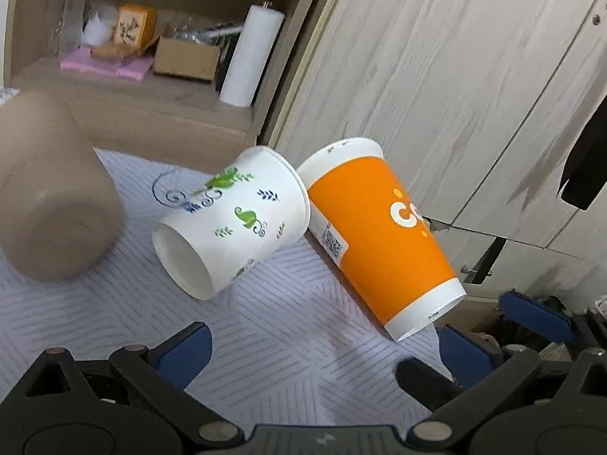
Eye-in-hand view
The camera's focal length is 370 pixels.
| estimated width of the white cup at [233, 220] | 5.5 cm |
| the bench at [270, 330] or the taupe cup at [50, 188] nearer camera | The taupe cup |
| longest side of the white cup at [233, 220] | 9.9 cm |
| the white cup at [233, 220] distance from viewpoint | 18.7 cm |
